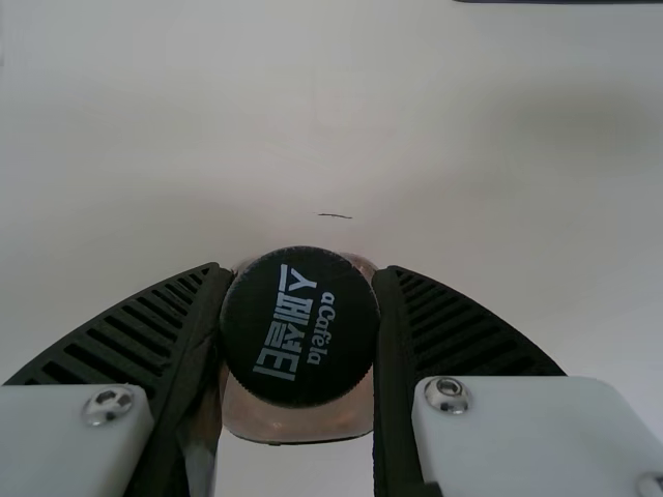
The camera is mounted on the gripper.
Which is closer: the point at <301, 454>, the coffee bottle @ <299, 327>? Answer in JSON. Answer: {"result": "coffee bottle @ <299, 327>"}
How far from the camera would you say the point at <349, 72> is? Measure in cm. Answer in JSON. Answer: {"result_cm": 31.4}
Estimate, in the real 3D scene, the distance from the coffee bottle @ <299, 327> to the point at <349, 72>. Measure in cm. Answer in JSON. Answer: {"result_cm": 26.7}
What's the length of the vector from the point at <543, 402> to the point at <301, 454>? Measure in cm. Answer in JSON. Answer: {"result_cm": 20.2}
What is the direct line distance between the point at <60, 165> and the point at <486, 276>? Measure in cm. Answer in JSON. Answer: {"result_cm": 30.2}
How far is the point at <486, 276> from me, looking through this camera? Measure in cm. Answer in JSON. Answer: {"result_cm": 27.5}
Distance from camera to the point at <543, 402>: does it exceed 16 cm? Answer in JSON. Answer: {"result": false}
